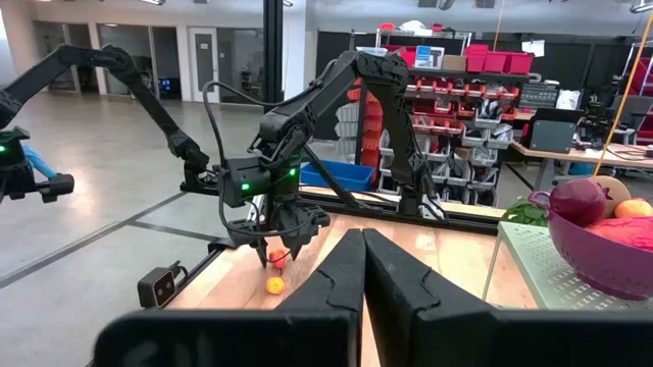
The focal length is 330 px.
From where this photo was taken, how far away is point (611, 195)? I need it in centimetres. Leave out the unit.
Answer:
34
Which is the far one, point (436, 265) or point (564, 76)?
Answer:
point (564, 76)
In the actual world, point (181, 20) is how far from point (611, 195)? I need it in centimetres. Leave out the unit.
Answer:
567
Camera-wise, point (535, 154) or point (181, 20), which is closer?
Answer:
point (535, 154)
